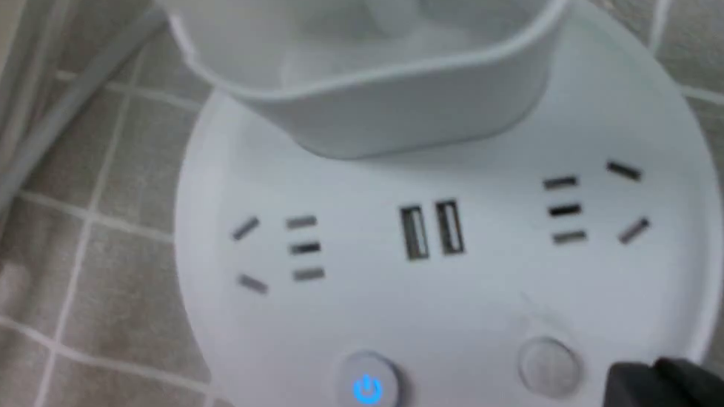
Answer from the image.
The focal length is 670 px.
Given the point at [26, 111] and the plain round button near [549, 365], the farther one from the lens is the point at [26, 111].
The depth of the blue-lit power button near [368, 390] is 154mm.
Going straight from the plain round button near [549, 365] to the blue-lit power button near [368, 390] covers 42mm.
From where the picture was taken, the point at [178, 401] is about 196mm away.
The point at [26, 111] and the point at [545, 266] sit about 156mm from each other.
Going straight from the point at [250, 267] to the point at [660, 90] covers 106mm.
